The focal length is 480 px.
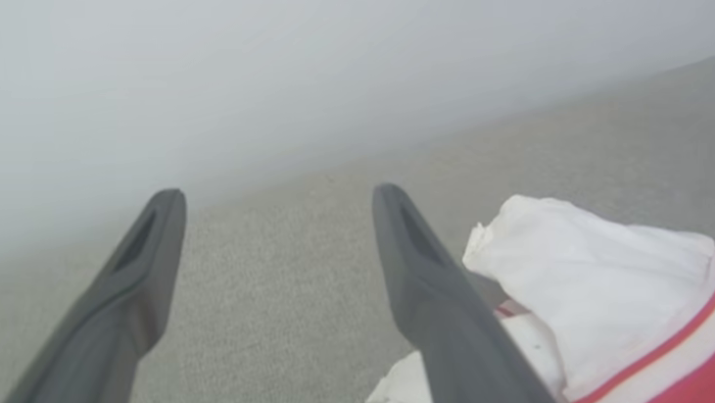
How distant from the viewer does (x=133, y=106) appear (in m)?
0.469

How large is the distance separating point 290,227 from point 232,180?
0.236 metres

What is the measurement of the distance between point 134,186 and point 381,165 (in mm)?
292

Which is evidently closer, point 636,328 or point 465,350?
point 465,350

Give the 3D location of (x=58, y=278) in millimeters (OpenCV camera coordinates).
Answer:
(-223, 59, 341)

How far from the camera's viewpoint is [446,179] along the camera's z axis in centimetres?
39.0

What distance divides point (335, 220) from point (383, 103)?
0.897 ft

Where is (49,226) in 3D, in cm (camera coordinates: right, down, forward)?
(-34.5, 3.0, 50.7)

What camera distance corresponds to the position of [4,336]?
296 mm

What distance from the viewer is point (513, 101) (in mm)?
683

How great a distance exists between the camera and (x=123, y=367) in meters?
0.071

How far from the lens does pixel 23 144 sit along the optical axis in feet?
1.455

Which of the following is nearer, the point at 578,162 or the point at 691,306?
the point at 691,306

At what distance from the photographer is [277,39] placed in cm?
49.1

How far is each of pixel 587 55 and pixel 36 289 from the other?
0.711 m

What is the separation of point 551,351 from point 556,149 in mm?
238

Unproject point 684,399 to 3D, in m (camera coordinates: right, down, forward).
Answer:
(0.125, 0.076, 0.200)

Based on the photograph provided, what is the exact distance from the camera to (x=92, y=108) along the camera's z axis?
45.3cm

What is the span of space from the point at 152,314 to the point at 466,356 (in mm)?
50

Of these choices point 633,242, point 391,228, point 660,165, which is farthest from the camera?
point 660,165

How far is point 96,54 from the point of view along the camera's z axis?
42.5cm

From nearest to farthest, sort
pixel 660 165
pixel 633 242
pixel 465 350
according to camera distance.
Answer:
1. pixel 465 350
2. pixel 633 242
3. pixel 660 165

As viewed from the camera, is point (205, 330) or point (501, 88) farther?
point (501, 88)
